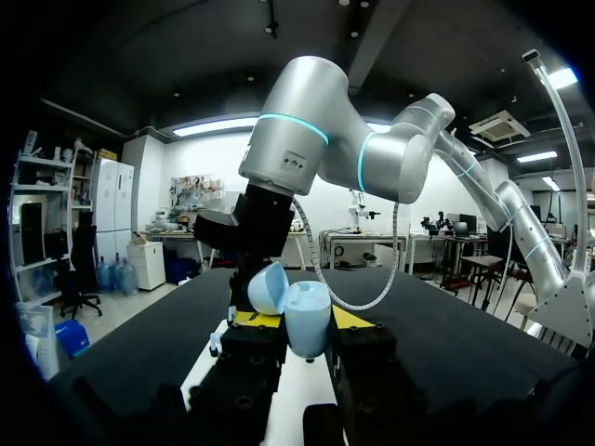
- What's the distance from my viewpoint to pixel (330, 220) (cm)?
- Pixel (330, 220) sits about 308.3 cm away.
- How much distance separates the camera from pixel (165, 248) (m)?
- I'd say 2.622 m.
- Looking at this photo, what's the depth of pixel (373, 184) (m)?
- Close to 0.241 m.
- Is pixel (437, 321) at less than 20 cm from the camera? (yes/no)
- no
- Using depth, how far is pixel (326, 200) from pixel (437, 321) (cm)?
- Somewhere around 288.9 cm.
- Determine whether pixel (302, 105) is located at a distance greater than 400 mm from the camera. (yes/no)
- no
